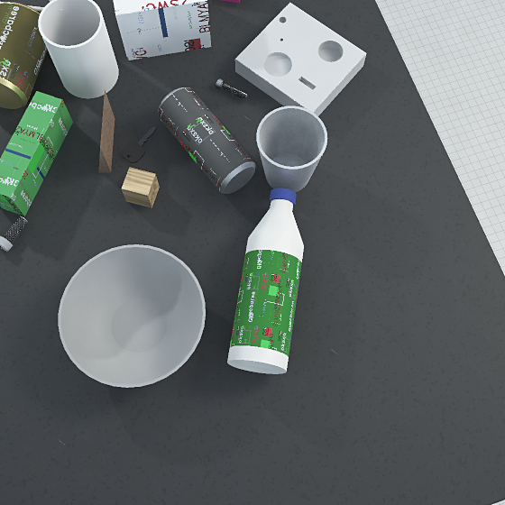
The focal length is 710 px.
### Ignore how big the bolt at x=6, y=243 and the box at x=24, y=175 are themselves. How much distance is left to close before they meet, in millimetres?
About 4 mm.

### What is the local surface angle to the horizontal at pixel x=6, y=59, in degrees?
About 24 deg.

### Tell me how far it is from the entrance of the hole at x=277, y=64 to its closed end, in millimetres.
About 7 mm.

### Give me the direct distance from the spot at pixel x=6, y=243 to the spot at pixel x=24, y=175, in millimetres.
About 82 mm.

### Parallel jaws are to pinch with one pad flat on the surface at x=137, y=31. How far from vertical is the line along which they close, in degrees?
About 90 deg.

